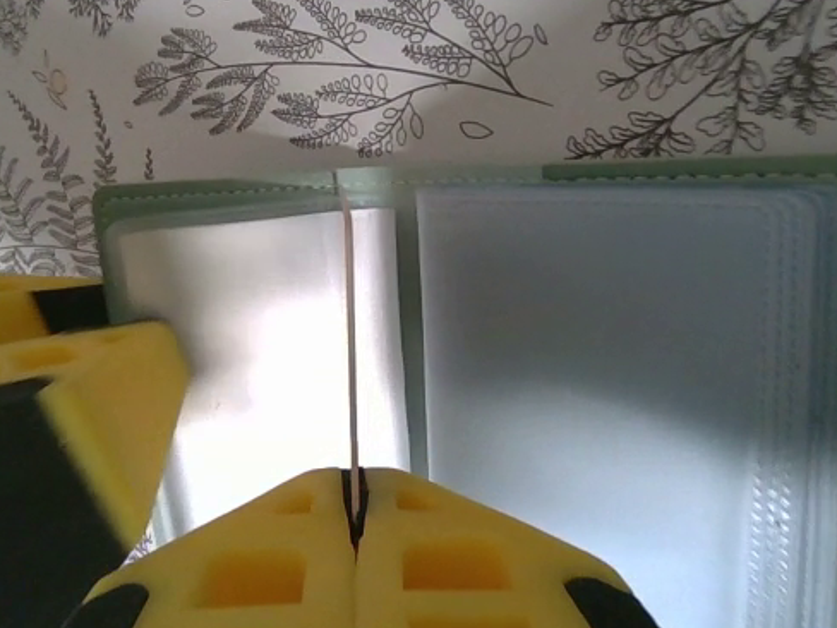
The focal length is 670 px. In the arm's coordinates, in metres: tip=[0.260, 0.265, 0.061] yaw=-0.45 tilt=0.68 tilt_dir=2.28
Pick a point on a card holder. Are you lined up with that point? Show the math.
Card holder: pixel (601, 402)
Going straight down, the gripper lands at: (488, 398)
Offset right in the picture: about 0.021 m
Offset up in the picture: about 0.003 m
Picture right, in the arm's axes = (cos(yaw), sin(yaw)) = (cos(-0.45), sin(-0.45)) = (0.900, -0.435)
Picture up, in the arm's axes = (-sin(yaw), cos(yaw)) = (0.435, 0.900)
Move = offset right * picture right + offset up * picture up = 0.021 * (0.900, -0.435) + 0.003 * (0.435, 0.900) = (0.020, -0.006) m
Goal = tip + move = (0.260, 0.265) + (0.020, -0.006) = (0.280, 0.259) m
Distance to move = sqrt(0.020^2 + (-0.006)^2) = 0.021 m
Lined up (within 0.02 m)? 0.021 >= 0.02, so no
